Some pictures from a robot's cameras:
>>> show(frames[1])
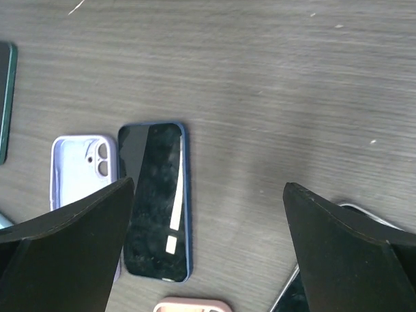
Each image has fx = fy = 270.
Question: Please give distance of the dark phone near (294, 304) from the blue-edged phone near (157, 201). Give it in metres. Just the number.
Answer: 0.143

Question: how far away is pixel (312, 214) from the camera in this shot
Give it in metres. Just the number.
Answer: 0.107

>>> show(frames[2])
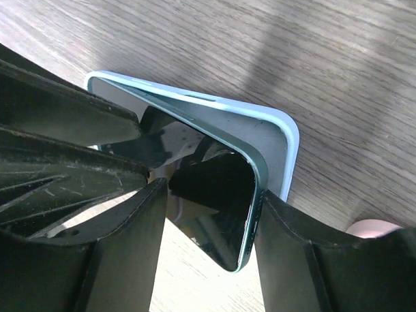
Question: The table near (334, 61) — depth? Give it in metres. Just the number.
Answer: 0.106

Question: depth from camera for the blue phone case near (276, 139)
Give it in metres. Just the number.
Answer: 0.128

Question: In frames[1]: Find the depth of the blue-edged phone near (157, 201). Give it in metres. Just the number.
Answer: 0.246

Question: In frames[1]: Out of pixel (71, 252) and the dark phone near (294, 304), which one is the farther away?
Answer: dark phone near (294, 304)

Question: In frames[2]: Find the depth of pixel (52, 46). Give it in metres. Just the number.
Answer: 0.211

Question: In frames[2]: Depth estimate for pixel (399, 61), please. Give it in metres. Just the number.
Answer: 0.095

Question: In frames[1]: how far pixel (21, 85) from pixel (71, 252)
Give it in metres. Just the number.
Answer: 0.300

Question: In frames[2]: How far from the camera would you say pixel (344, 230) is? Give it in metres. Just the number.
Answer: 0.132

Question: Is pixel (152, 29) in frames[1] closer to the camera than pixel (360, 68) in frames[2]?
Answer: no

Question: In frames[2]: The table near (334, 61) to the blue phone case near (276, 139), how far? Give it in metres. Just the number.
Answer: 0.041

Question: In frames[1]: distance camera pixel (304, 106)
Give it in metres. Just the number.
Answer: 0.208

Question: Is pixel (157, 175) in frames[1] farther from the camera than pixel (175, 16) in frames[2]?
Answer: yes

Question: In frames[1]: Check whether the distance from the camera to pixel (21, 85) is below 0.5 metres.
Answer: yes

